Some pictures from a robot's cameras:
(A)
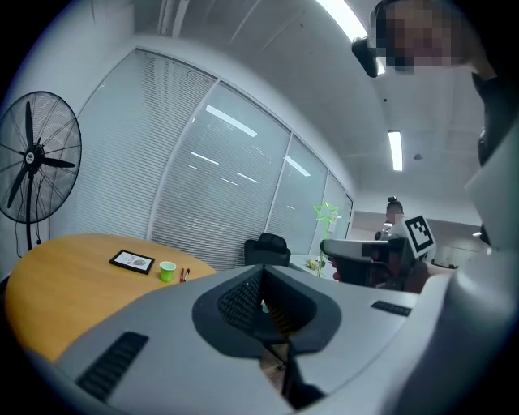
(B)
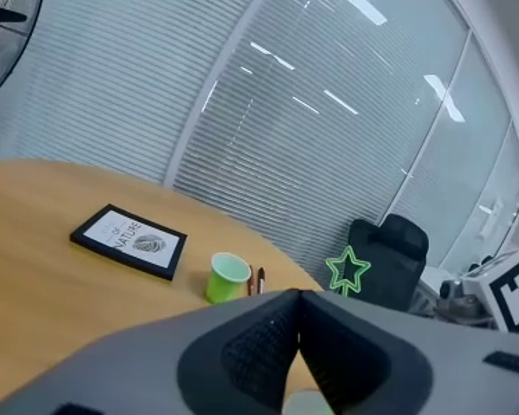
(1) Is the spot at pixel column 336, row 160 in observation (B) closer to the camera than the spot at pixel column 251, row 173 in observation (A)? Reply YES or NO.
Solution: YES
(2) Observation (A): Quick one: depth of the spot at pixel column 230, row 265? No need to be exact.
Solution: 1.2 meters
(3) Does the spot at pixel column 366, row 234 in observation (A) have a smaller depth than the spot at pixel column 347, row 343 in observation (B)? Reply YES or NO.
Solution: NO
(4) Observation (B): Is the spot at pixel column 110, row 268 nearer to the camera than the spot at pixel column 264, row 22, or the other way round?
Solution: The spot at pixel column 110, row 268
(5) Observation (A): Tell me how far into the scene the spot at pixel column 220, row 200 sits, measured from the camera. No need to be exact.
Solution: 1.1 meters
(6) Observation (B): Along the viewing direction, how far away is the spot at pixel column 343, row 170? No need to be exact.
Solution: 0.9 meters
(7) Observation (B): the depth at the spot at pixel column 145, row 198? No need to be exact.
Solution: 0.6 meters
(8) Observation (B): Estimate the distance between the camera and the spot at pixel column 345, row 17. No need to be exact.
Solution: 0.6 meters
